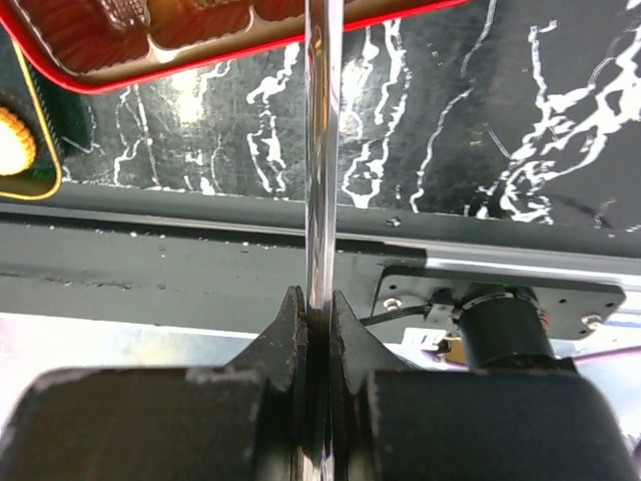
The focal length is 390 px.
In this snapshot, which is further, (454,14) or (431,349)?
(431,349)

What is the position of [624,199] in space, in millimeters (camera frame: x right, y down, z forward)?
(200, -30, 258)

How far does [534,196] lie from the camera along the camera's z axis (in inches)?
10.22

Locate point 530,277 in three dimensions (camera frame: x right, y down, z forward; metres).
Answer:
(0.165, 0.026, 0.313)

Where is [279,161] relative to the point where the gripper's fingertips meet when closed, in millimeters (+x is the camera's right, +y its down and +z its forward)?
(-26, -72, 100)

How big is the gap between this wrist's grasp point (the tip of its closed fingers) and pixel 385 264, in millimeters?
168

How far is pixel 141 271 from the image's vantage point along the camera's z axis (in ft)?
1.062

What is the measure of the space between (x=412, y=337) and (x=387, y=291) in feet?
0.261

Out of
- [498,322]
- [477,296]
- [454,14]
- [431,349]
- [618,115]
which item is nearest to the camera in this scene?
[454,14]

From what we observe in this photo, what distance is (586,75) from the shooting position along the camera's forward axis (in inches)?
8.02

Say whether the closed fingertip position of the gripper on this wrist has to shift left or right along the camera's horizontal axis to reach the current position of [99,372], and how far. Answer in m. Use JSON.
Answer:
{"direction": "left", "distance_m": 0.018}

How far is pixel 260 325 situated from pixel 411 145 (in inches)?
8.61

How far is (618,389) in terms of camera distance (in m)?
0.441

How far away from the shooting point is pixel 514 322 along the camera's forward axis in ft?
0.940

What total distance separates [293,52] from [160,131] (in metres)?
0.096

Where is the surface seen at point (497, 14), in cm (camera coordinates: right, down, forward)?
(8.3, -11.0, 18.6)

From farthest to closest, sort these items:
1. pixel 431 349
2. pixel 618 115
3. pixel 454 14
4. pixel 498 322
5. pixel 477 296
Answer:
1. pixel 431 349
2. pixel 477 296
3. pixel 498 322
4. pixel 618 115
5. pixel 454 14

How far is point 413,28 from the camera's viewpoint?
0.629 ft

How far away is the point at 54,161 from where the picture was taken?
0.750 feet

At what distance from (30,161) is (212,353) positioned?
0.247 m

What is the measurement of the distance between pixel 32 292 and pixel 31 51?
271 millimetres

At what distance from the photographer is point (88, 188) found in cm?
28.7

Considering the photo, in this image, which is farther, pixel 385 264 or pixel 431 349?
pixel 431 349

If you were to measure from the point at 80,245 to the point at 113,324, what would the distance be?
0.350ft

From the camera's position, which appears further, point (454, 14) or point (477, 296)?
point (477, 296)

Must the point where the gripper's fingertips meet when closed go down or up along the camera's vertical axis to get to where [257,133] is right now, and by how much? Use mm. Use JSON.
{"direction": "up", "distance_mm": 86}

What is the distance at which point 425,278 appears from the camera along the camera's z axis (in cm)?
30.7
